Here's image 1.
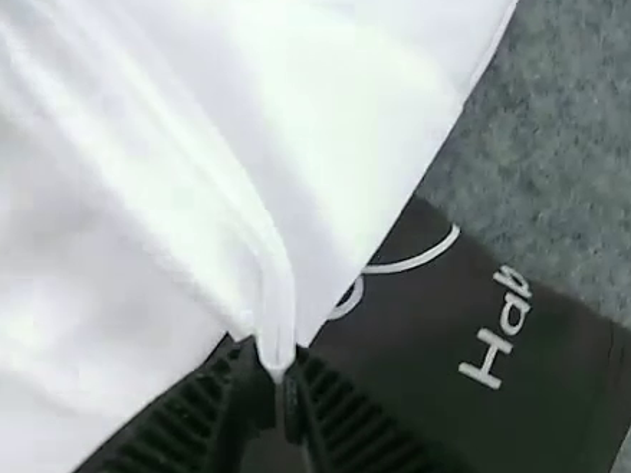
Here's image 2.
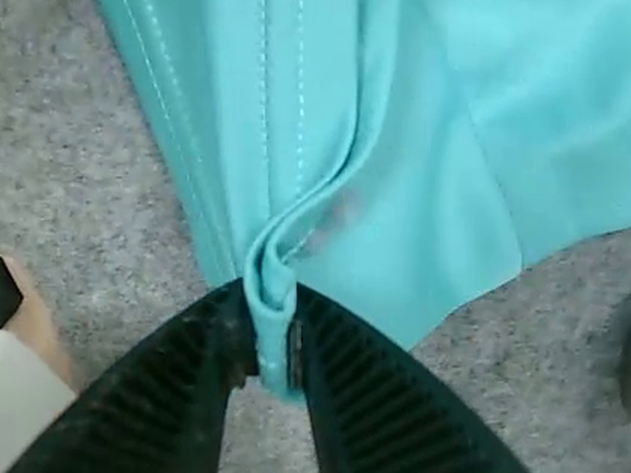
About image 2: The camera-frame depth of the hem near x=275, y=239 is 13.2 cm.
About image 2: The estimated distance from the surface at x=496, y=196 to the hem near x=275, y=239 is 7.2 cm.
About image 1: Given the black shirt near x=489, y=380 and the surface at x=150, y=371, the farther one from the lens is the black shirt near x=489, y=380.
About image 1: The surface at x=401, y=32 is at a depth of 21.1 cm.
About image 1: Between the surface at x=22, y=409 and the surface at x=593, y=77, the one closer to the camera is the surface at x=22, y=409.
